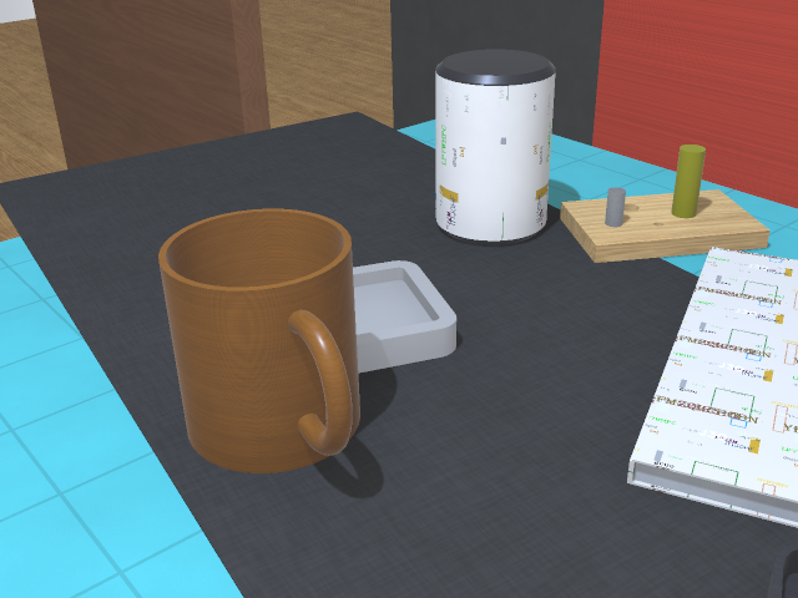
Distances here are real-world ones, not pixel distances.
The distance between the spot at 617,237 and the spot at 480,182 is 92 millimeters.
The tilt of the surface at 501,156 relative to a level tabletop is 90°.
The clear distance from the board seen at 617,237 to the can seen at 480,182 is 12 millimeters.
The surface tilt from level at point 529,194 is 90°.
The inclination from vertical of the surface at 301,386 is 0°.
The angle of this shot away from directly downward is 61°.
